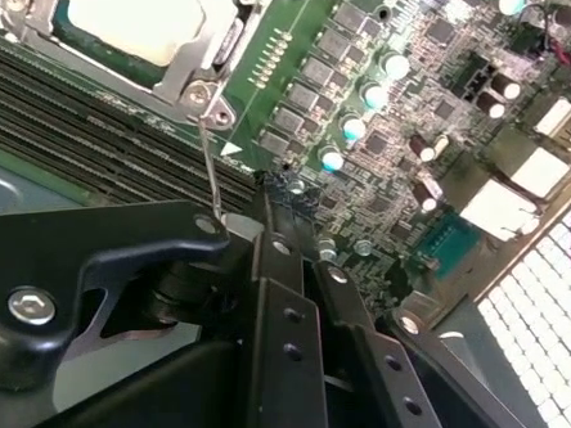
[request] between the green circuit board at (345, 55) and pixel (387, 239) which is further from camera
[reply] pixel (387, 239)
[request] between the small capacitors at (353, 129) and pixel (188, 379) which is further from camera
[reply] small capacitors at (353, 129)
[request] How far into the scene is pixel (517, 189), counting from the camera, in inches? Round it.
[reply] 8
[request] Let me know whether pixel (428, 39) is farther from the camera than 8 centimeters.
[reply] yes
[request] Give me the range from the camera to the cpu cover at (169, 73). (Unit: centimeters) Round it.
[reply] 18
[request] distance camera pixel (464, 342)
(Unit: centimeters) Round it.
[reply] 20
